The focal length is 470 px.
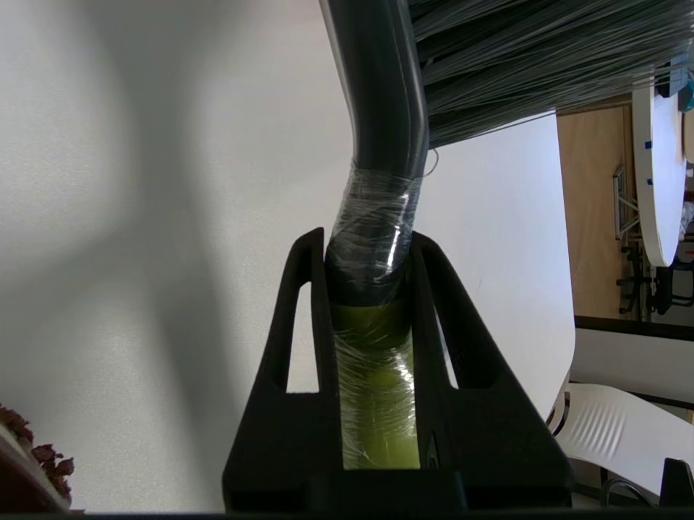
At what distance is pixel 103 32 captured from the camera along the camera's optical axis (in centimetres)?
12.2

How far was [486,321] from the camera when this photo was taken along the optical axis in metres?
0.311

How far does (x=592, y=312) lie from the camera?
3.533 metres

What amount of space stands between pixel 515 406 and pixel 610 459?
4.984 ft

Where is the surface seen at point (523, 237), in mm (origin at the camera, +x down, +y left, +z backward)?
(-17, -135, -363)

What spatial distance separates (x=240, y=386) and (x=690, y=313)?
16.737 feet

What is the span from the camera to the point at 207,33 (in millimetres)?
147

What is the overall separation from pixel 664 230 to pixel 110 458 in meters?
1.033

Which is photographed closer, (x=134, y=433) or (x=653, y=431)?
(x=134, y=433)

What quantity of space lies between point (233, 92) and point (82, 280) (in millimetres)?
77

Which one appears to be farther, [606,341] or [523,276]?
[606,341]

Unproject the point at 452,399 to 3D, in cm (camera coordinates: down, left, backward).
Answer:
(2.3, -1.7, -7.7)

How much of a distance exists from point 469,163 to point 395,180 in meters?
0.206

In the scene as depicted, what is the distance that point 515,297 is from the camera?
0.355 metres

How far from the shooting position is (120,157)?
0.413 feet

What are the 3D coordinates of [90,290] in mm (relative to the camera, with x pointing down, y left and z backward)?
(8, 67, -120)

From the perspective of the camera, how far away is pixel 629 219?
4096 millimetres

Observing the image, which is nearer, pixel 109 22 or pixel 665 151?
pixel 109 22

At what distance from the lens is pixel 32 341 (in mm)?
109

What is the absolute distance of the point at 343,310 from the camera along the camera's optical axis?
10.7 cm

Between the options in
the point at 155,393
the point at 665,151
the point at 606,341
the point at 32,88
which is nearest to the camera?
the point at 32,88

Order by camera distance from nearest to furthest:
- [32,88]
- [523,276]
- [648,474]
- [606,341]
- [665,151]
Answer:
[32,88] → [523,276] → [665,151] → [648,474] → [606,341]

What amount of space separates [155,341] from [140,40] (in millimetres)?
86
